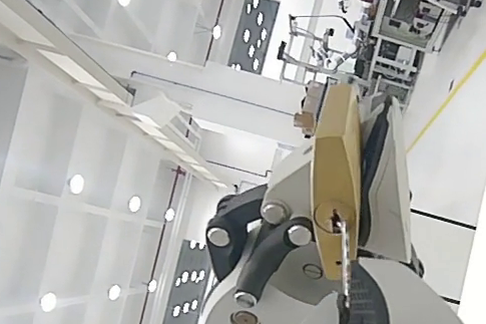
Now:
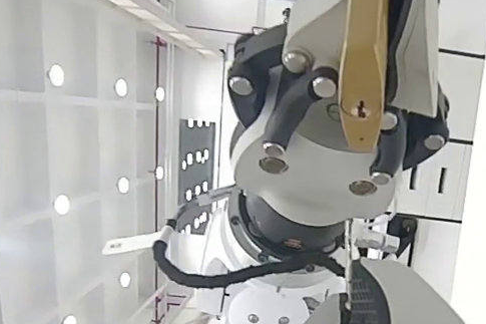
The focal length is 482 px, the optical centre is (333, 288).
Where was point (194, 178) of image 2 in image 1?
[185, 295]
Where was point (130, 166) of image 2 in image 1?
[126, 275]
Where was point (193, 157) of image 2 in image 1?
[189, 276]
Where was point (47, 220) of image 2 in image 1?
[30, 314]
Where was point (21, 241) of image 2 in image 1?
out of view
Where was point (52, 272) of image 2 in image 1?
out of view
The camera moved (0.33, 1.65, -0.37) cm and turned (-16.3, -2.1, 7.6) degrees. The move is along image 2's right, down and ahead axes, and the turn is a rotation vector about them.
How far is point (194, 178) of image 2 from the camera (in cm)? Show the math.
Same point in image 1: (185, 295)
Lens distortion: small
With the camera's turn undone = (185, 295) rotated by (16.3, 2.1, -7.6) degrees = (193, 175)
Parallax in y = 175 − 178 = -3 px, too small to triangulate
Depth by eye ≈ 702.7 cm
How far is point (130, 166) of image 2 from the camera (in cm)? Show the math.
Same point in image 1: (126, 275)
Lens distortion: too large to triangulate
Depth by eye ≈ 651.3 cm
